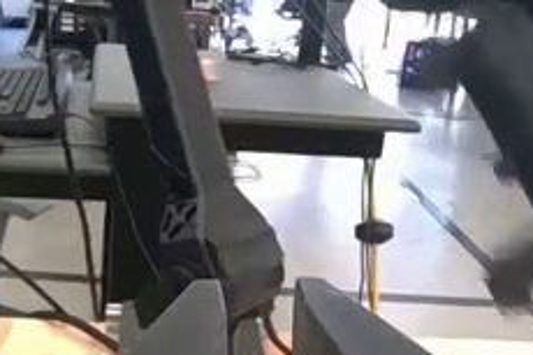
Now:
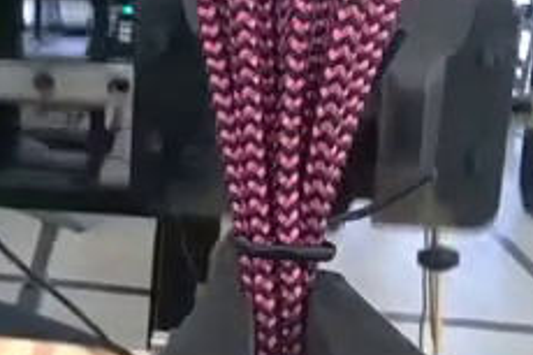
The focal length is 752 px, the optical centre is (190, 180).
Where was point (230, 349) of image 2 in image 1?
on the gripper
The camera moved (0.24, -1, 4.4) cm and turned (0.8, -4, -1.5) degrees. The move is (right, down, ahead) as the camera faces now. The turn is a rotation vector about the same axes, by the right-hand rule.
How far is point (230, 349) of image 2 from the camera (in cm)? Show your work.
In image 1: it moves with the camera, so can't triangulate
Estimated depth ≈ 8.0 cm
